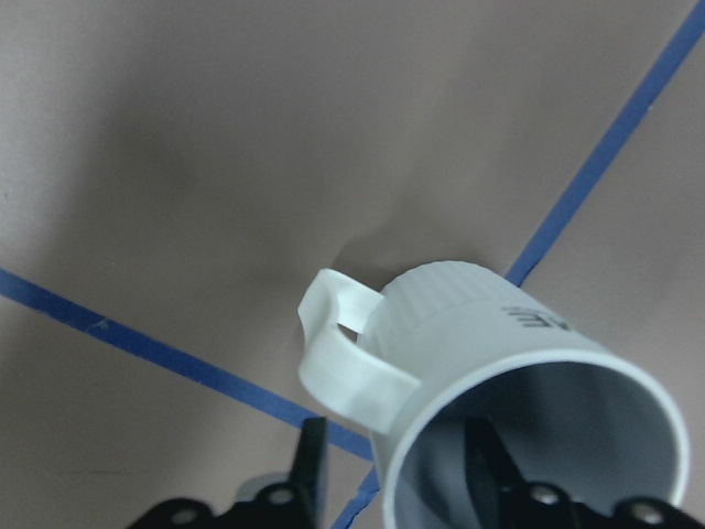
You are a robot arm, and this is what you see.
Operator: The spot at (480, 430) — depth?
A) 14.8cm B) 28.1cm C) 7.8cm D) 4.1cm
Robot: A
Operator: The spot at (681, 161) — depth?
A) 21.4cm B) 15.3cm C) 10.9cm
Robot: A
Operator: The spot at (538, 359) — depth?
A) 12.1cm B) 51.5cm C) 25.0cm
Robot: A
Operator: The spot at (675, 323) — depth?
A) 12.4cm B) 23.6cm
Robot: B
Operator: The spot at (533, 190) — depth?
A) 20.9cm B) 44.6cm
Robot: A
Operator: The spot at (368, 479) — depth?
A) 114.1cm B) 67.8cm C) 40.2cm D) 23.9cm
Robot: D
